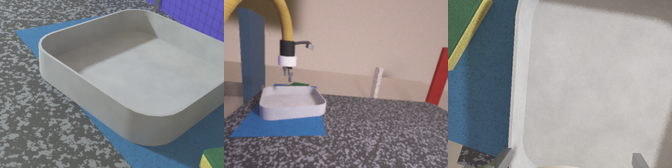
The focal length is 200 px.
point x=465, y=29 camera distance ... 254 mm
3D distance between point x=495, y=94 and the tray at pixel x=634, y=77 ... 192 mm
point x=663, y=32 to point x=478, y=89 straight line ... 257 mm
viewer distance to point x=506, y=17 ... 267 mm
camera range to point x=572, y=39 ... 256 mm
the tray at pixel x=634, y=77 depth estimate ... 253 mm
